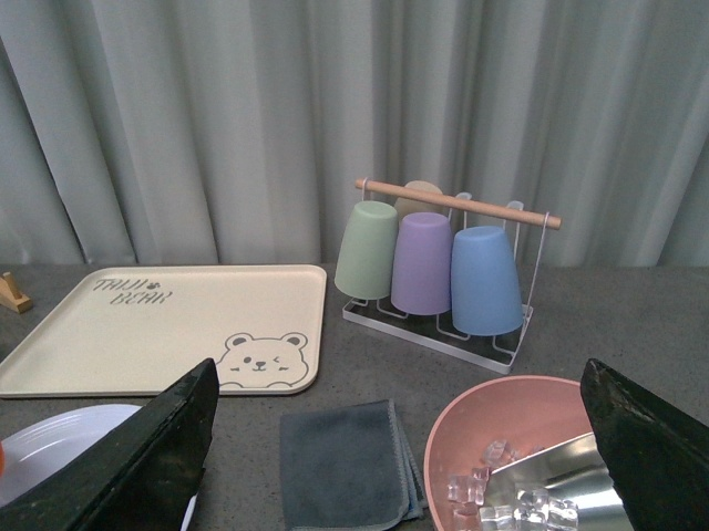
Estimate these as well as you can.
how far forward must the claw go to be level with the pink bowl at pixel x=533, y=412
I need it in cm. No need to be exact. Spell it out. Twenty centimetres.
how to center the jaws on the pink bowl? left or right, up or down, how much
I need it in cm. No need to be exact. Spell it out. Fifteen centimetres right / twenty-three centimetres down.
